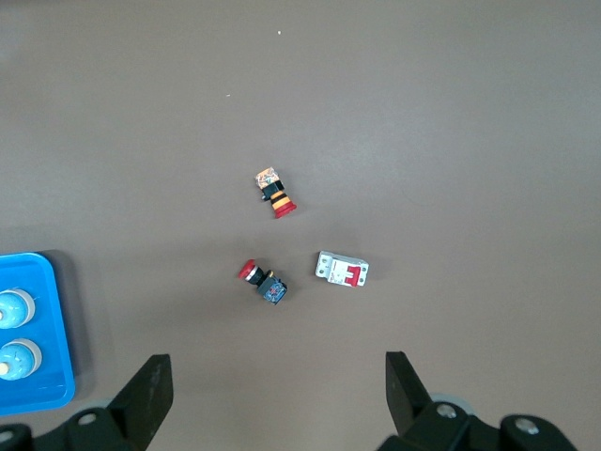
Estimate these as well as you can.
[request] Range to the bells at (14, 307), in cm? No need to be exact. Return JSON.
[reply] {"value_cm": 57}
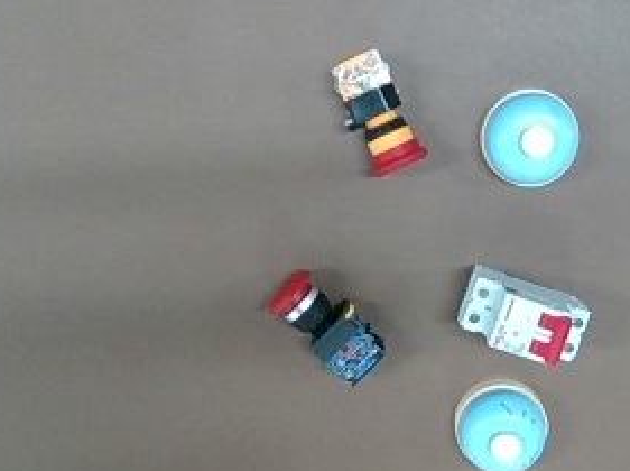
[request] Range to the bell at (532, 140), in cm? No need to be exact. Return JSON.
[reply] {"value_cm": 53}
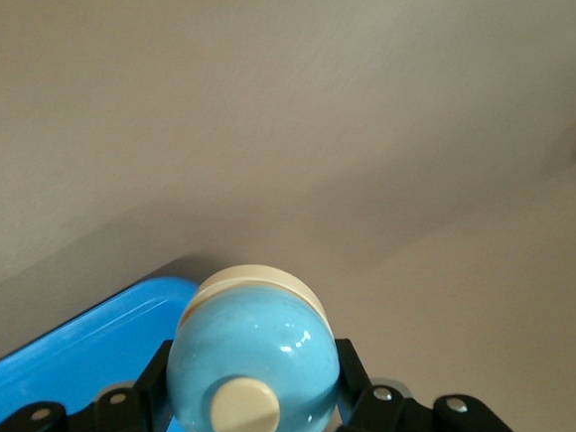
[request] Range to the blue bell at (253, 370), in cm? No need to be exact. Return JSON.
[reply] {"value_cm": 11}
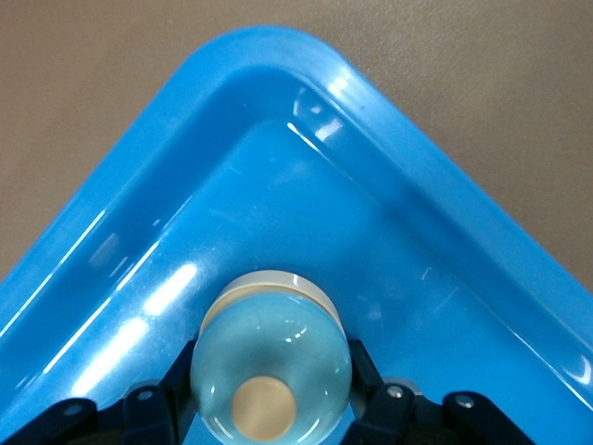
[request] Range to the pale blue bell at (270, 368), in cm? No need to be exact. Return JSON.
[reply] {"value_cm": 11}
